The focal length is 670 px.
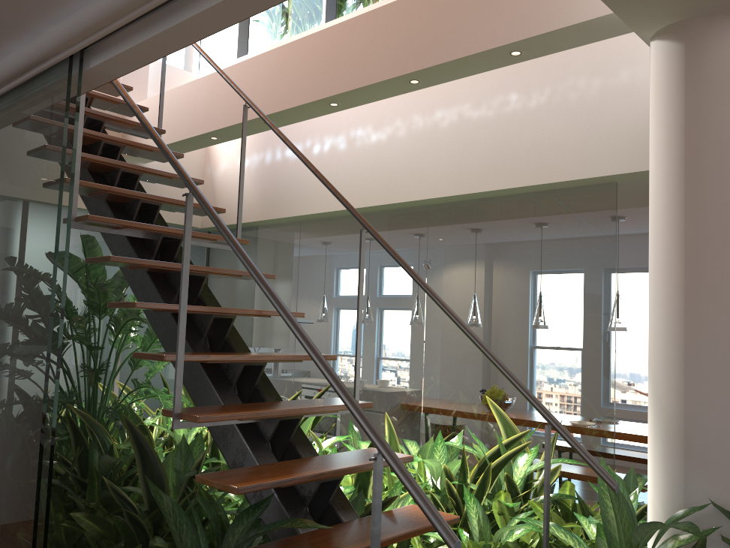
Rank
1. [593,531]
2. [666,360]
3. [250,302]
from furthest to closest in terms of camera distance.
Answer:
[250,302]
[593,531]
[666,360]

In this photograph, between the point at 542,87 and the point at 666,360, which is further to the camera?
the point at 542,87

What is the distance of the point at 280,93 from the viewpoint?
3891 millimetres

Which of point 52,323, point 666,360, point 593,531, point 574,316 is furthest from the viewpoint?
point 574,316

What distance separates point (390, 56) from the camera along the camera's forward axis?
333 centimetres

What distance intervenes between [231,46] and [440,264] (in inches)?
183

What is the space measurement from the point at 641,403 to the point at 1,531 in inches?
282

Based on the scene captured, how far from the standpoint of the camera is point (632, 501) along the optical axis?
2.60m

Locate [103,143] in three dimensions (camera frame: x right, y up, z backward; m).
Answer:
(-1.27, 0.63, -3.23)

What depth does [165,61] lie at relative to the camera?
377 centimetres

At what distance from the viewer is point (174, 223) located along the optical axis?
5.48m

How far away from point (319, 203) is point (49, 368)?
279 centimetres

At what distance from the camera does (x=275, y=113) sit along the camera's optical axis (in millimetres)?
3928

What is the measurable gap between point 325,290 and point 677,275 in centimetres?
287

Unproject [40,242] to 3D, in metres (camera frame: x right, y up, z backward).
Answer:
(-1.06, 0.10, -2.17)

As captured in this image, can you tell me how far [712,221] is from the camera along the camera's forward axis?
2.23 metres

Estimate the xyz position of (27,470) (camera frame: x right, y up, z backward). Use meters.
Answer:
(-1.06, -0.62, -2.08)

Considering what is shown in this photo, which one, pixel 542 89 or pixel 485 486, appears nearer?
pixel 485 486

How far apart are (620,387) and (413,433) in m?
4.70

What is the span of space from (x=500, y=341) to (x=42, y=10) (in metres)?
2.78

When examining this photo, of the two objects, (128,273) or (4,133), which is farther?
(128,273)

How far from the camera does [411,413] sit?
4176 millimetres

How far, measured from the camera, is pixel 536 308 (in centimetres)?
367
